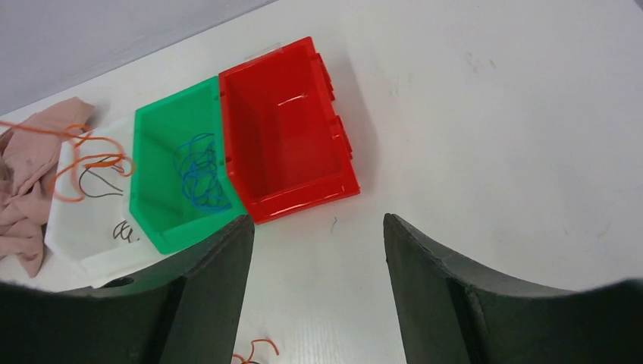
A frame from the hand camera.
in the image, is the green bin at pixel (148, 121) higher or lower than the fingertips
Higher.
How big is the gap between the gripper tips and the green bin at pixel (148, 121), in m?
0.35
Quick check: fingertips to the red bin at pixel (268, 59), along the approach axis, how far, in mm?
266
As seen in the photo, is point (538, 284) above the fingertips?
No.
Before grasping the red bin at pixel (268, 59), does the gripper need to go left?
Yes.
